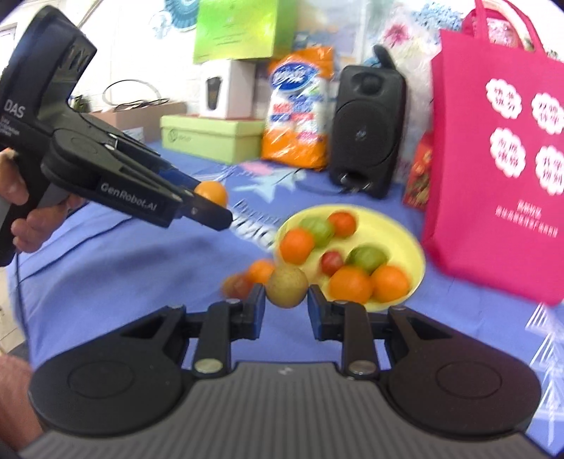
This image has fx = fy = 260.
> Which is farther away in this picture, the point at <326, 237> or the point at <322, 203>? Tell me briefly.
Farther: the point at <322, 203>
> Which is farther away in this picture, the point at <133, 123> or the point at <457, 273>? Tell me briefly.
Farther: the point at <133, 123>
> Which is farther away in this picture, the point at <506, 174> or the point at <393, 36>? Tell me briefly.
Farther: the point at <393, 36>
> Along the viewing direction, how far away is the point at <218, 130> (m)? Roughly is fine. Tell me briefly.
Estimated at 0.52 meters.
